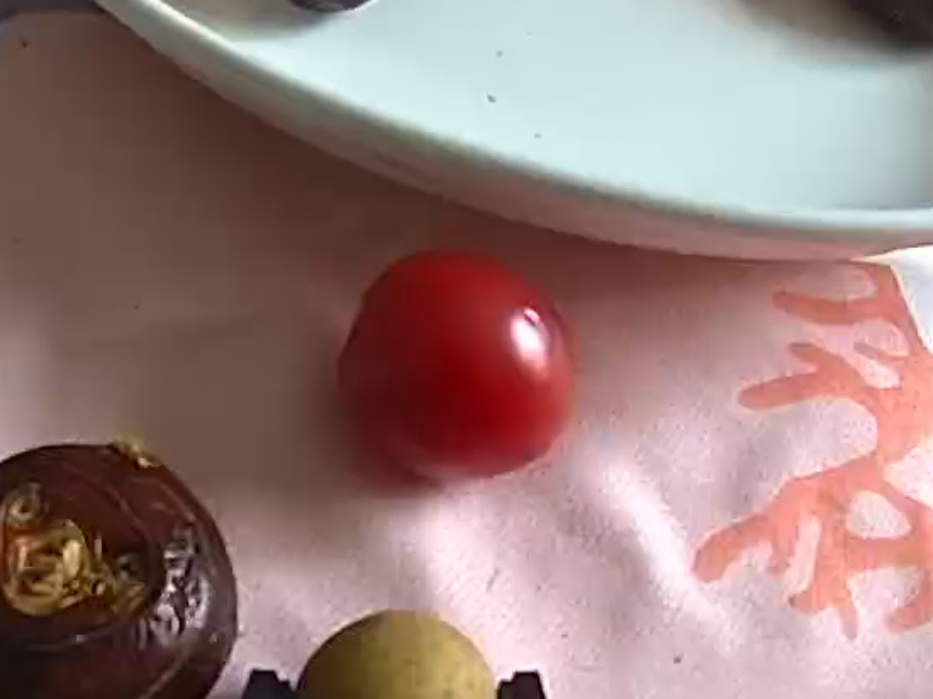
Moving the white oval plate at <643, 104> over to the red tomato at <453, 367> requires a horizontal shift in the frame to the left.
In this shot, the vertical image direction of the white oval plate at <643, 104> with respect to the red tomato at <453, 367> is up.
